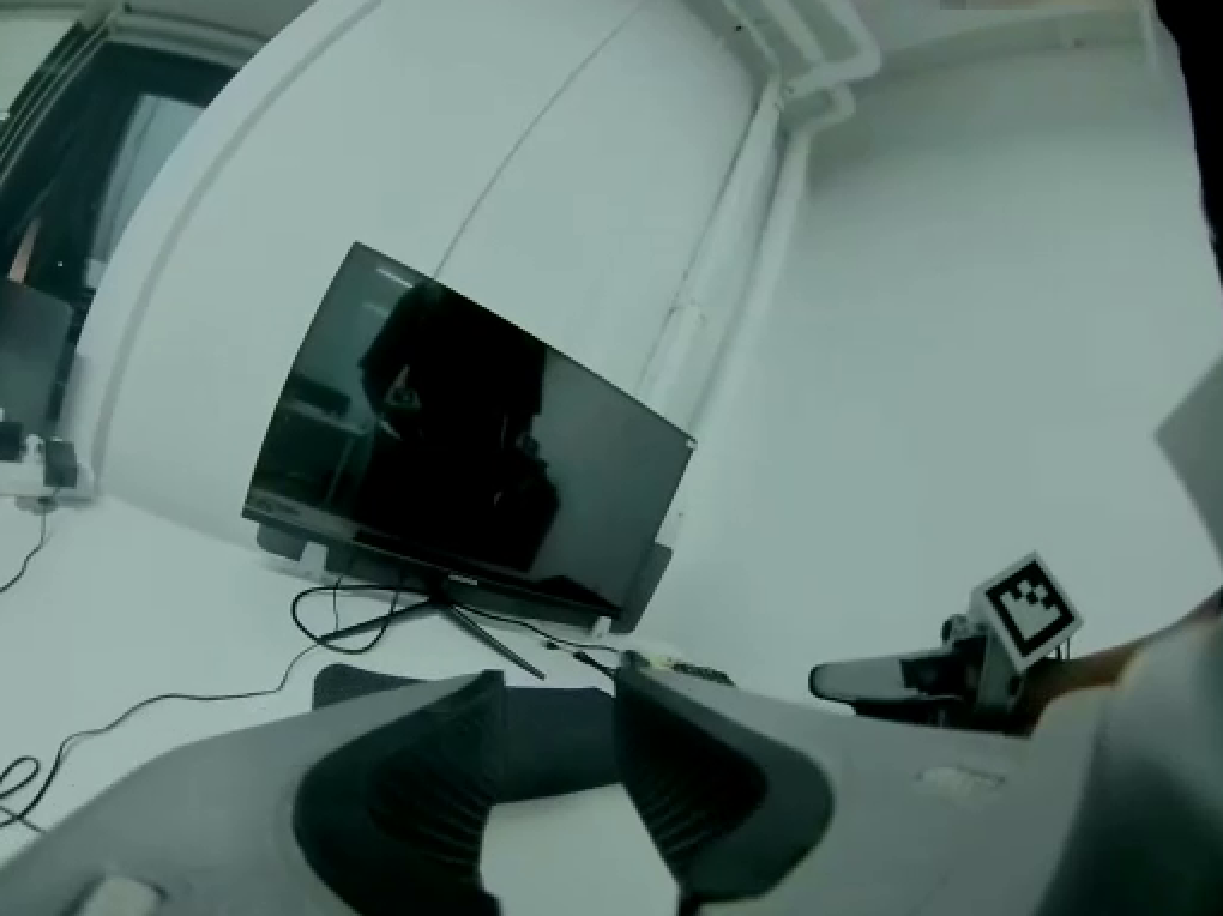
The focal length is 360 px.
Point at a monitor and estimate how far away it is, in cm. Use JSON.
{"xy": [437, 442], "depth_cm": 45.6}
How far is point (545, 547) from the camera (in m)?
0.561
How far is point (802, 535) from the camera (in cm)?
86.9
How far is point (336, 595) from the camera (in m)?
0.487
